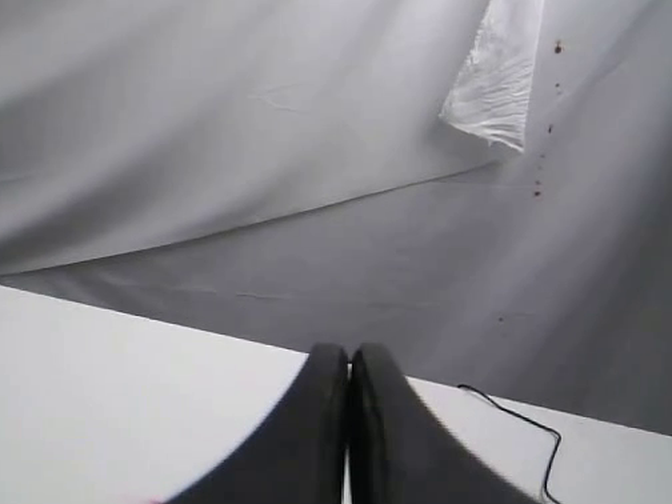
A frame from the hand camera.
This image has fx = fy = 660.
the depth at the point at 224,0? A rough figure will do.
It's 1.16 m away.
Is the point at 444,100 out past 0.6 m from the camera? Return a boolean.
true
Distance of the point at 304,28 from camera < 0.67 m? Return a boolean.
false
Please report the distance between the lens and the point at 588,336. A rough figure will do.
Close to 1.24 m.
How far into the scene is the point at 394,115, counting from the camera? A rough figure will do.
Estimated at 1.18 m.
